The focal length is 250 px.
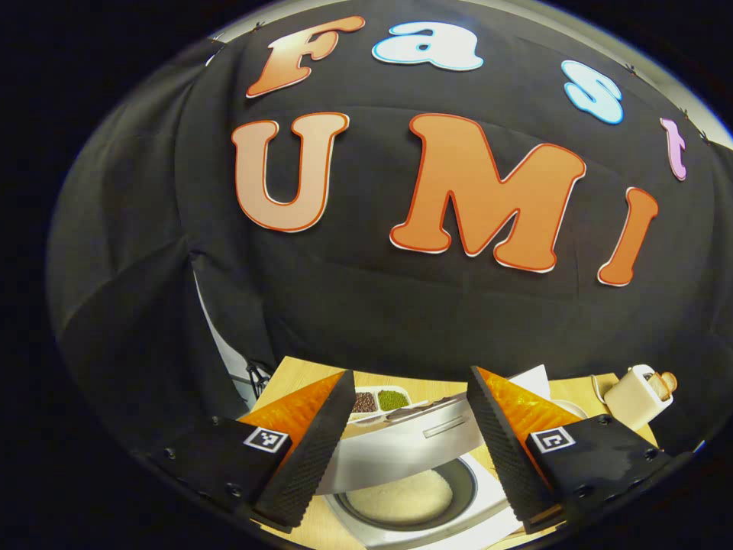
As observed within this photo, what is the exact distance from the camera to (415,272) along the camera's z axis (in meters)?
0.51

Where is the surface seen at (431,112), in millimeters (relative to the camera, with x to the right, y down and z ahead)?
(102, -339, 341)

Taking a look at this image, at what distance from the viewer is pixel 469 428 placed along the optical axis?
11.7cm

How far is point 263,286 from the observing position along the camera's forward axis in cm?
70.1

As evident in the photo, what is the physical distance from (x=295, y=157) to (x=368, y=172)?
17.2cm

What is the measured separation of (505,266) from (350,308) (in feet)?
1.24

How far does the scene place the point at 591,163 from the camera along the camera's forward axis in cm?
29.0

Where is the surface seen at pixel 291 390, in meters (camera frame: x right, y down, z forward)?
(-0.207, 0.333, 0.546)

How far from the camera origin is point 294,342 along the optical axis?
0.77 metres

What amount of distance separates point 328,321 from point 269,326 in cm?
29.6

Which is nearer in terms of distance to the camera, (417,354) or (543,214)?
(543,214)

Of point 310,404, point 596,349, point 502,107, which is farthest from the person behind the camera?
point 596,349

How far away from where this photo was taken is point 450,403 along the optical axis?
12.8 cm

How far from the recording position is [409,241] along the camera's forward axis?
470mm

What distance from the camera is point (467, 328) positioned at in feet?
1.78

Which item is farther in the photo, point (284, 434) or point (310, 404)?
point (310, 404)

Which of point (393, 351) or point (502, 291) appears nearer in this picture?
point (502, 291)

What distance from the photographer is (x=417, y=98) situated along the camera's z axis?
0.34m

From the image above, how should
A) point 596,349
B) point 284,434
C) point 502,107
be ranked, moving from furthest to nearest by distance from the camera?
1. point 596,349
2. point 502,107
3. point 284,434

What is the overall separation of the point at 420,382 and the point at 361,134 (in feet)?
2.23

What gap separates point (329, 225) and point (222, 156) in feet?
1.38

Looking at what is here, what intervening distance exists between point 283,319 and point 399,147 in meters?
0.63

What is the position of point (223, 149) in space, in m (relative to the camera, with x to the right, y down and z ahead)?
(-0.417, -0.385, 0.504)
